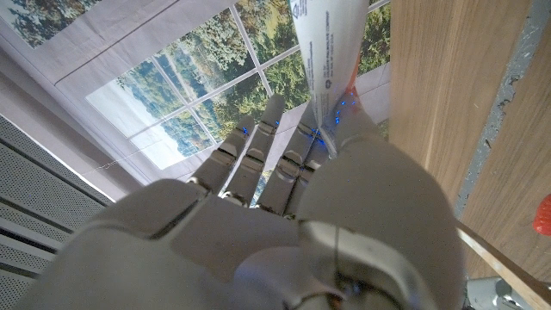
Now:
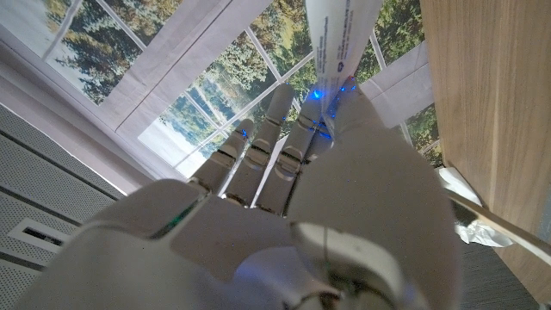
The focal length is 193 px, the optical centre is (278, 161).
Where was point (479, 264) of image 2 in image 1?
hidden
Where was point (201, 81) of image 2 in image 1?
[173, 49]
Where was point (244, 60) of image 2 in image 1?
[224, 39]
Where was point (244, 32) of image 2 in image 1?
[228, 9]
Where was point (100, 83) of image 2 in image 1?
[39, 22]
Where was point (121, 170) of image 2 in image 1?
[59, 131]
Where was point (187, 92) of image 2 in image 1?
[155, 58]
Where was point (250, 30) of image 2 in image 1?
[235, 9]
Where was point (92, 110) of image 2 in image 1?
[23, 52]
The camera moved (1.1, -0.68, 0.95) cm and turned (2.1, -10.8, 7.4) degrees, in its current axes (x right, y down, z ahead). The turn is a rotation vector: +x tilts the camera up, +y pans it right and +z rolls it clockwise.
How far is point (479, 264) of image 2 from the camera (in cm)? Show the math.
In image 1: hidden, so can't triangulate
Depth ≈ 110.8 cm
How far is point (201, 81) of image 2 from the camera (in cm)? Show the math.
In image 1: (173, 49)
Lens distortion: small, but non-square pixels can throw off triangulation
Depth ≈ 43.5 cm
